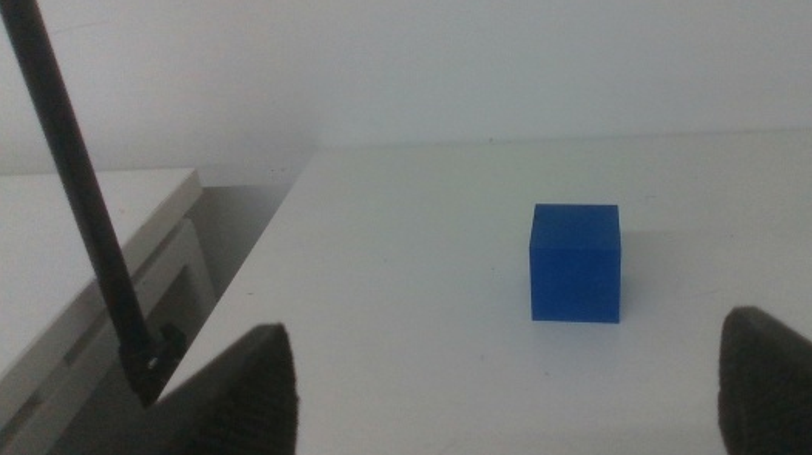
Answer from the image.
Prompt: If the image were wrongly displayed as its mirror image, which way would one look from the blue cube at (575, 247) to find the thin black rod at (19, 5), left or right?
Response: right

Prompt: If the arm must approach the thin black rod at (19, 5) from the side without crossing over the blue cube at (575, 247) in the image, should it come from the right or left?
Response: left

